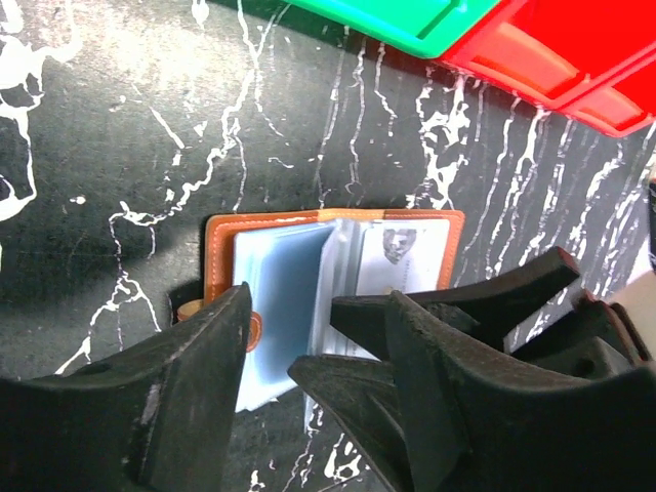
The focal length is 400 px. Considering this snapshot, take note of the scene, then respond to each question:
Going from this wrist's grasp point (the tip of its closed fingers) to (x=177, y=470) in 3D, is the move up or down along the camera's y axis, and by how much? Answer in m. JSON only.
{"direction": "down", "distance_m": 0.023}

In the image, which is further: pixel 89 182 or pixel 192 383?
pixel 89 182

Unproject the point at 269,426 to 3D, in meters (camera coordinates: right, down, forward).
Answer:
(-0.031, 0.107, 0.240)

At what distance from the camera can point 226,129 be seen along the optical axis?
6.54 inches

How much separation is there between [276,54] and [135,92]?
0.06 m

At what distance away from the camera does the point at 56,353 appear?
6.13 inches

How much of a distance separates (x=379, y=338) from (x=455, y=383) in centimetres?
14.6

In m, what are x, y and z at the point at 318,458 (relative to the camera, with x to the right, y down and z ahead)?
(-0.002, 0.147, 0.280)

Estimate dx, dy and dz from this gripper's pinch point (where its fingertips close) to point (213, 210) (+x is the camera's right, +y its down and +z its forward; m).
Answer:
(-0.045, -0.035, 0.025)

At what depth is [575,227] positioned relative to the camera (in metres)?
0.41

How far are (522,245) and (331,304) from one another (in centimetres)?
22.2

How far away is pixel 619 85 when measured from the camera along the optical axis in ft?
0.87

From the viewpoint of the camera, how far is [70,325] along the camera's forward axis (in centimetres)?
15.5

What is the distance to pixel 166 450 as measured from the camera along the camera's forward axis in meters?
0.07

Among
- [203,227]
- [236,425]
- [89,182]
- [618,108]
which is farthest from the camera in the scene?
[618,108]

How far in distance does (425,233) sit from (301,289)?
0.09 metres

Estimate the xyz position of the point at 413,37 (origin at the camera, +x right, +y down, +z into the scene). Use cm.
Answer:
(3.8, -8.7, 16.3)

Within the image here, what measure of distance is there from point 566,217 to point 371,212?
26.8cm

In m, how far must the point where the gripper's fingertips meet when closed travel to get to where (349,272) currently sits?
0.07

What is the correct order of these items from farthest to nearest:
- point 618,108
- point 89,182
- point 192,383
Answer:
point 618,108 > point 89,182 > point 192,383

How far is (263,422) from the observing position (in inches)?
9.29

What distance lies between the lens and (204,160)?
165 millimetres

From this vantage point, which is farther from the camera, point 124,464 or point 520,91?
point 520,91

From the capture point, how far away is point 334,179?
0.21 meters

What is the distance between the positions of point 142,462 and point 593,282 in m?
0.57

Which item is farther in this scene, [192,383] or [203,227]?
[203,227]

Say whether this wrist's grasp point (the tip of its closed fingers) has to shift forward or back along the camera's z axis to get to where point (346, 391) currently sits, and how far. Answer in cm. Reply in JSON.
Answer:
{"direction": "forward", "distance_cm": 1.9}
